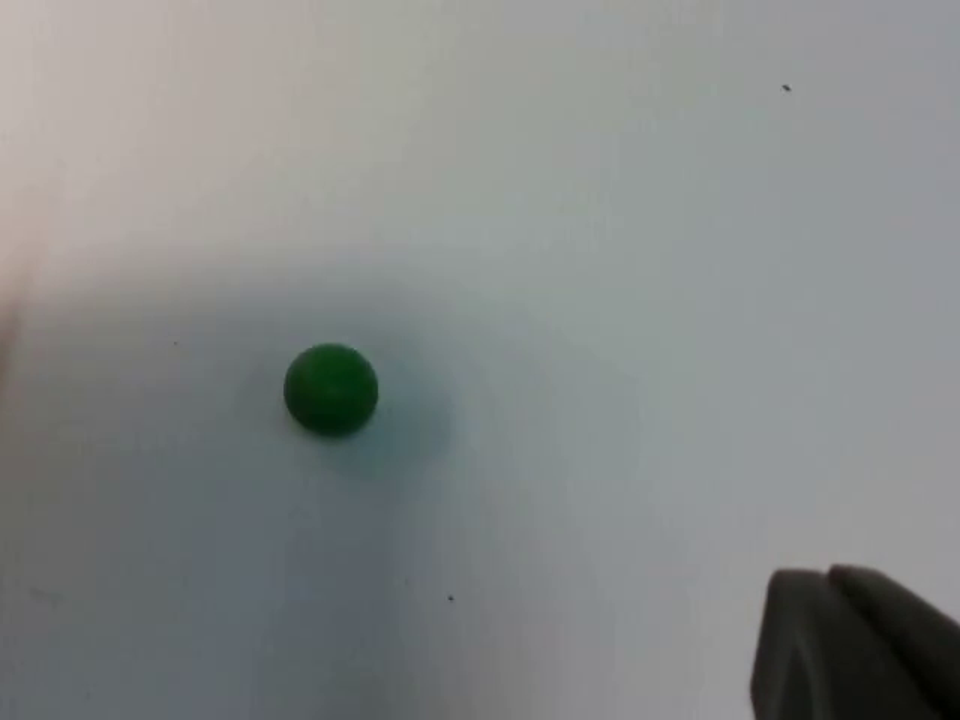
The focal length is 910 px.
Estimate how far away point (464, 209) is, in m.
0.502
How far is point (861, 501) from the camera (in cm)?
41.7
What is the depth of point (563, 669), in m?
0.384
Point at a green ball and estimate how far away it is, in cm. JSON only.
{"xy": [332, 393], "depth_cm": 40.5}
